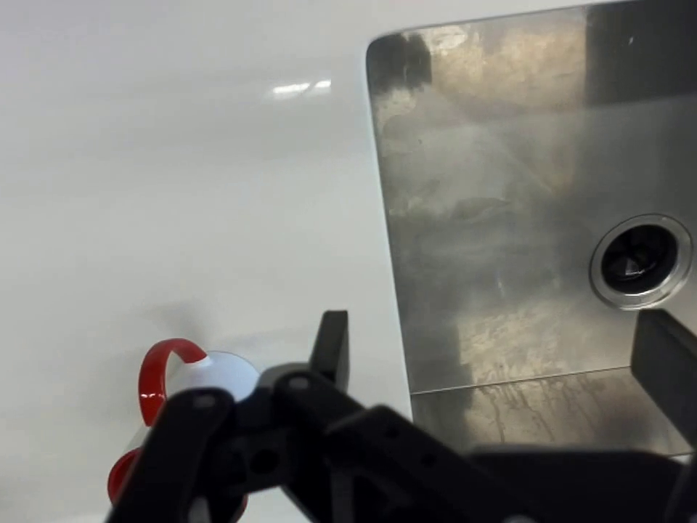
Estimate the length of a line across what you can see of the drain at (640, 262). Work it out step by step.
True span ~ 11.5 cm
Opposite edges: (591, 262), (690, 262)
Span in the image = 690 - 591 = 99 px
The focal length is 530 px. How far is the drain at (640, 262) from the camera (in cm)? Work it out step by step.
Distance = focal length * true span / span in the image = 530 * 11.5 / 99 = 61.6 cm
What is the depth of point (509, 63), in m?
0.50
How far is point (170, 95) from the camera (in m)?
0.34
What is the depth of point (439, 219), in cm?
56.1
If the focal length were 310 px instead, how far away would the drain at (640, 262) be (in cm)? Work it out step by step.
Distance = focal length * true span / span in the image = 310 * 11.5 / 99 = 36.0 cm
